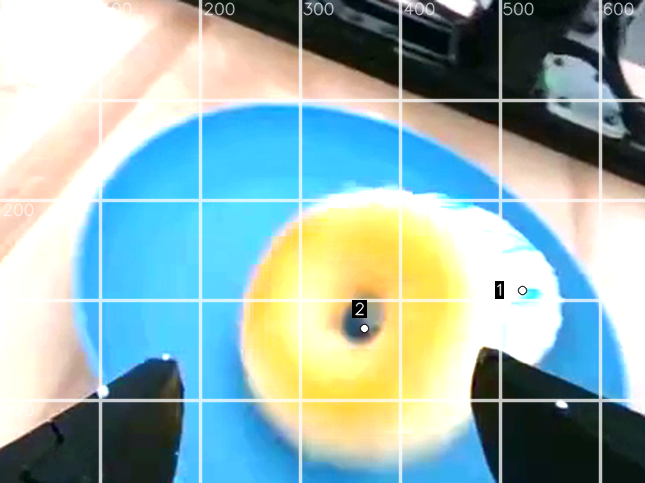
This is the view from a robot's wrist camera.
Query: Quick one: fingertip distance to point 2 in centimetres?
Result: About 6.3 cm
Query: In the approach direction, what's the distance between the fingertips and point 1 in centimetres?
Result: About 8.2 cm
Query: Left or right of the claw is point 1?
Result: Right
